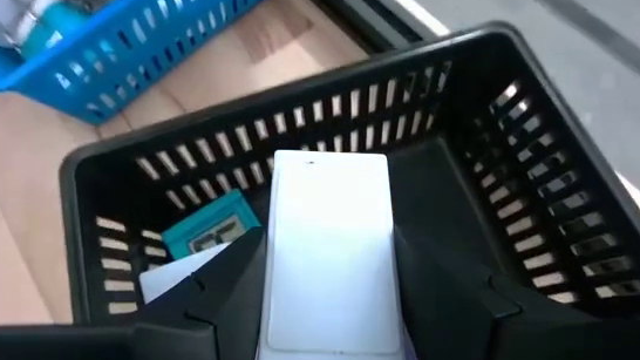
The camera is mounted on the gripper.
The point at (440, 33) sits 18 cm from the camera.
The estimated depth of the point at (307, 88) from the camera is 12 cm.
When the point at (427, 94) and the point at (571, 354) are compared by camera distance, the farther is the point at (427, 94).
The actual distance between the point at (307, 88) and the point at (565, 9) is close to 146 cm.
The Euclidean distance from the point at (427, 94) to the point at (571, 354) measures 11 cm.
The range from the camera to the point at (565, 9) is 125 cm.
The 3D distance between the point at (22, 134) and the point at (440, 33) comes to 20 cm.
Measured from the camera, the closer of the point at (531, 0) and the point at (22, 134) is the point at (22, 134).
